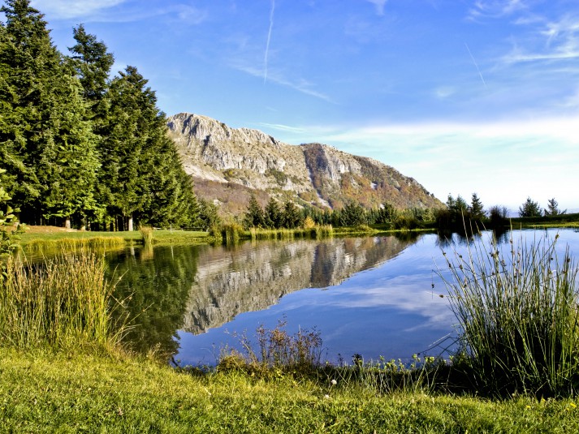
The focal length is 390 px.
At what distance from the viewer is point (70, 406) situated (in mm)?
3146

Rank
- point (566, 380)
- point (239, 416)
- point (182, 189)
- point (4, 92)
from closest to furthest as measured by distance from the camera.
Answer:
point (239, 416) → point (566, 380) → point (4, 92) → point (182, 189)

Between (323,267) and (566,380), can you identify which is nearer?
(566,380)

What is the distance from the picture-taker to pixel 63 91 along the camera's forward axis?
79.9 feet

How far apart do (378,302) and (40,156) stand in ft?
73.0

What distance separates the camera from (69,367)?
4.40 metres

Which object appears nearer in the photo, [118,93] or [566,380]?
[566,380]

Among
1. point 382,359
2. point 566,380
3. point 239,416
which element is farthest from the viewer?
point 382,359

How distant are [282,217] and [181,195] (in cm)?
985

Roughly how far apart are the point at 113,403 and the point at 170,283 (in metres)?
7.39

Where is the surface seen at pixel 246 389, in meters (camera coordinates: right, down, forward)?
(-0.42, 1.70, 3.87)

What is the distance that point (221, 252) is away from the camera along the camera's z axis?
1817 centimetres

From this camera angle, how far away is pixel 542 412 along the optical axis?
9.69ft

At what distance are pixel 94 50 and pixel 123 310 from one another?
95.0 feet

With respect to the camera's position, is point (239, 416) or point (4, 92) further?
point (4, 92)

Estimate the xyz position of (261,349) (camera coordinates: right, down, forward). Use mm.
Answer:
(-365, 1767, 5235)

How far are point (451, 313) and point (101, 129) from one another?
2923 centimetres

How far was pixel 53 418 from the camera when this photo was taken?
293cm

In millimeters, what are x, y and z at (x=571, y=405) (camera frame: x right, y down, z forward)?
(2199, 1471, 2993)

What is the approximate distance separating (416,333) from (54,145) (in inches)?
930

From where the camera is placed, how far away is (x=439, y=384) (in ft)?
13.4

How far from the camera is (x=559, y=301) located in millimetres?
3807

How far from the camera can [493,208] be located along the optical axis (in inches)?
964
